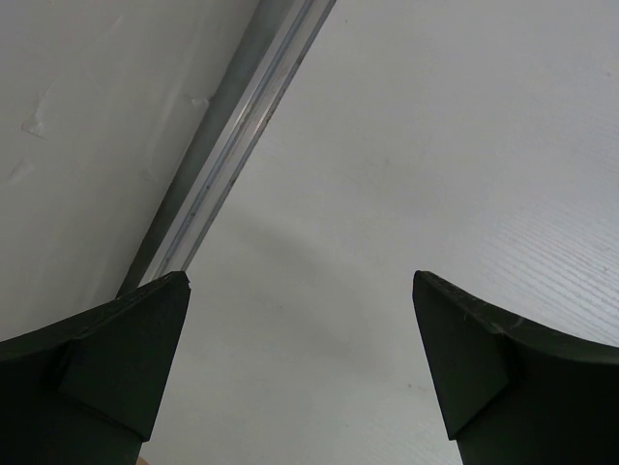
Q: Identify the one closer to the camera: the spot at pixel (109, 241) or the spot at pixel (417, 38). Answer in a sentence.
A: Depth-wise, of the spot at pixel (109, 241) and the spot at pixel (417, 38), the nearer is the spot at pixel (417, 38).
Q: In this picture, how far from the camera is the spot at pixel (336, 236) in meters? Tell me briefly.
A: The depth of the spot at pixel (336, 236) is 0.293 m.
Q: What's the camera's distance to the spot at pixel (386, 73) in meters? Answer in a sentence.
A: The spot at pixel (386, 73) has a depth from the camera of 0.294 m.
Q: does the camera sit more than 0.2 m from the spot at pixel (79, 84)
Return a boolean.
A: true
